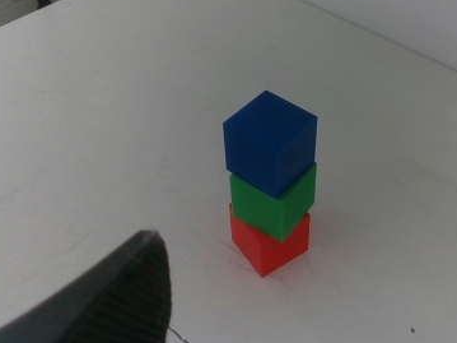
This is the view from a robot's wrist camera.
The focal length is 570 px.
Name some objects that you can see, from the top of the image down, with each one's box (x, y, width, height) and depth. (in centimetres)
- blue cube: [223, 91, 94, 107]; 40.3 cm
- green cube: [230, 163, 87, 79]; 45.5 cm
- red cube: [229, 205, 82, 72]; 48.0 cm

